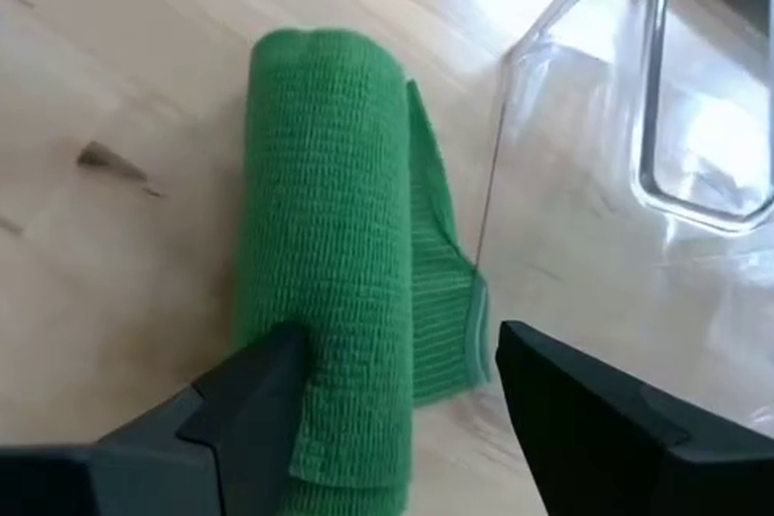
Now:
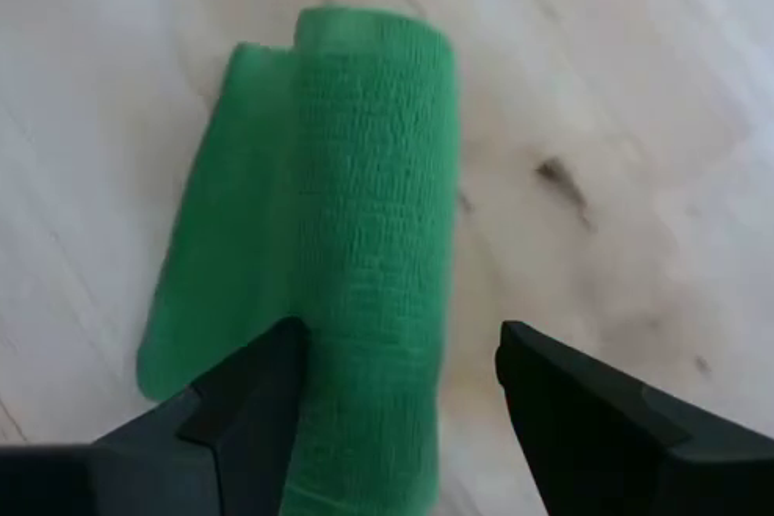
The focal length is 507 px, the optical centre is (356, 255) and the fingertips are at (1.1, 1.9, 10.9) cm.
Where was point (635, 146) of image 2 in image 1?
[172, 107]
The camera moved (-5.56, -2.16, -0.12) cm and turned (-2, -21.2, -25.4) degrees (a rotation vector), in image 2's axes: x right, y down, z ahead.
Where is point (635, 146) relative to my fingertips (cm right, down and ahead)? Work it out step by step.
Match in image 1: (172, 107)
Lens distortion: small
With the camera's turn undone = (172, 107) rotated by (2, 21.2, 25.4) degrees = (442, 71)
Shift in x = 442 - 635 = -193 px
Pixels from centre = 442 - 356 = 86 px
Depth = (focal length × move right - pixels from centre × move ahead) / shift = (507 × (-5.56) - 86 × (-0.12)) / (-193) = (-2818.92 - (-10.32)) / (-193) = -2808.6 / (-193) = 14.6 cm
Right of the camera = (x - centre x) × depth / focal length = (635 - 356) × 14.6 / 507 = 8.0 cm
Down from the camera = (y - centre y) × depth / focal length = (146 - 255) × 14.6 / 507 = -3.1 cm
From the fingertips = (right, down, depth) - fingertips = (8.0, -3.1, 14.6) - (1.1, 1.9, 10.9) = (6.9, -5.0, 3.7) cm
Between the fingers? no
